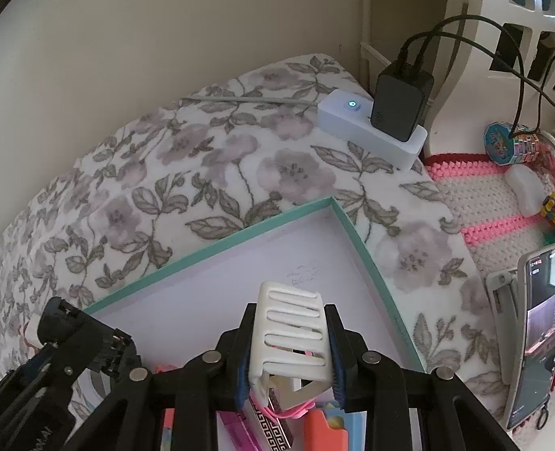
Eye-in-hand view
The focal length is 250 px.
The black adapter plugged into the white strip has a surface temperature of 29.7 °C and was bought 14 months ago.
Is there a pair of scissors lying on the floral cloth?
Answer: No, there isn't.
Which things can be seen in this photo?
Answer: A black gripper holding a white object, a green-rimmed bin with colourful items in it, a floral cloth, a white power strip with a black plug, and a pink and white woven-looking surface.
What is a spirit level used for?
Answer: It is used to check whether a surface is perfectly horizontal or vertical.
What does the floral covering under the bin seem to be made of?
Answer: Fabric
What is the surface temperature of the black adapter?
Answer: 29.7 °C
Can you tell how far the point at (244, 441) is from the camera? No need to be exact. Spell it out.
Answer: thirteen centimetres
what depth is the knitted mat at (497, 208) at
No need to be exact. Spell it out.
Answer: twenty centimetres
